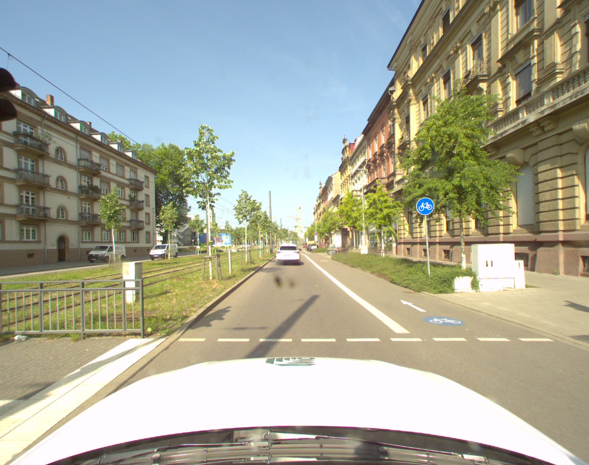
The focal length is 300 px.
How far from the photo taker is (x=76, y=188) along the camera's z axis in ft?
112

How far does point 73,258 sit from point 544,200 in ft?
135

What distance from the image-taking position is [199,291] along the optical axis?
29.1ft

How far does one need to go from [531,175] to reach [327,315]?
43.9 feet

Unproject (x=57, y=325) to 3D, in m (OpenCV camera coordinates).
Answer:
(-4.21, 1.63, 5.12)

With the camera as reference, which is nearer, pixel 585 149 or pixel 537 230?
pixel 585 149

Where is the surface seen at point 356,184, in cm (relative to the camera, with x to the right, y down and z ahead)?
(1040, -799, 5149)

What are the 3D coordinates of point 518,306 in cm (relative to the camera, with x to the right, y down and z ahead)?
(512, 169, 694)

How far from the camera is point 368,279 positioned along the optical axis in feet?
43.9

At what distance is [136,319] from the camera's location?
18.2ft

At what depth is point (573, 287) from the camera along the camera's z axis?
920 centimetres

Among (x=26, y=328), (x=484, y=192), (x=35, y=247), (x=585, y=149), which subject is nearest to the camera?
(x=26, y=328)

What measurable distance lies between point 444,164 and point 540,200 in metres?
5.41

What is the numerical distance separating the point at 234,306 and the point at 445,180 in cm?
882

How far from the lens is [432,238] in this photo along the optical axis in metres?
22.7

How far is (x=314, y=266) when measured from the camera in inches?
816

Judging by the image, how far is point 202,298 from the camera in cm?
776

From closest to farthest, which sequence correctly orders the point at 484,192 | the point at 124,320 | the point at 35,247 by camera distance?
the point at 124,320 → the point at 484,192 → the point at 35,247

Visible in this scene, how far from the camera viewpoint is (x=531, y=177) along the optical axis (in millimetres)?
14073

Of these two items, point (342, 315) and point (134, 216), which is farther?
point (134, 216)

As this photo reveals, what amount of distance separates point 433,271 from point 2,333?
11.6m

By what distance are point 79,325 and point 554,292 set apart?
1166 cm

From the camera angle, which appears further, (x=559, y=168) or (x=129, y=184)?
(x=129, y=184)
